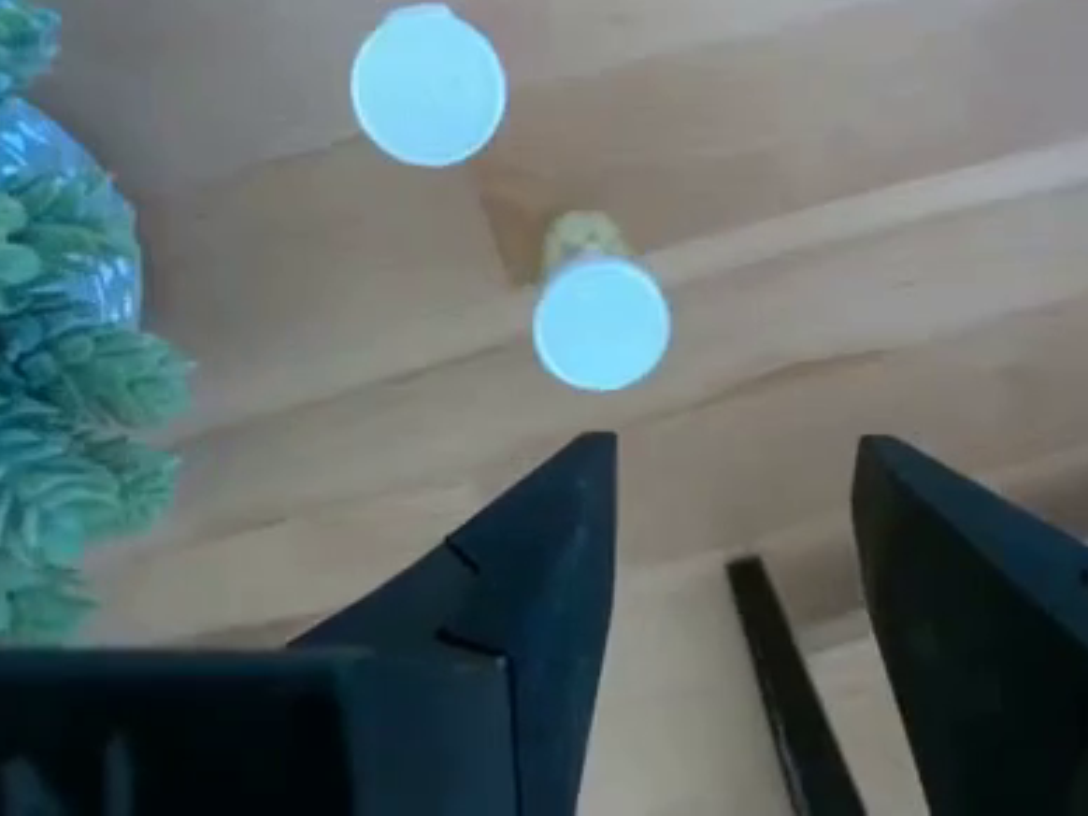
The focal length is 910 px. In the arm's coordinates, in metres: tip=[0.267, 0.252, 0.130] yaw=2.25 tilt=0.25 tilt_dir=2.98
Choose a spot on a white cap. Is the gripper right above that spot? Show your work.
White cap: pixel (430, 82)
Going straight down, the gripper lands at: (637, 352)
Error right in the picture ~ -0.037 m
Error up in the picture ~ 0.050 m
Picture right, in the arm's axes = (cos(yaw), sin(yaw)) = (cos(2.25), sin(2.25)) = (-0.628, 0.778)
Picture up, in the arm's axes = (-sin(yaw), cos(yaw)) = (-0.778, -0.628)
Move = error right * picture right + error up * picture up = -0.037 * (-0.628, 0.778) + 0.050 * (-0.778, -0.628) = (-0.016, -0.060) m
Goal = tip + move = (0.267, 0.252) + (-0.016, -0.060) = (0.251, 0.192) m
Length of the move = sqrt((-0.016)**2 + (-0.060)**2) = 0.062 m
Lined up (within 0.02 m)? 0.062 >= 0.02, so no
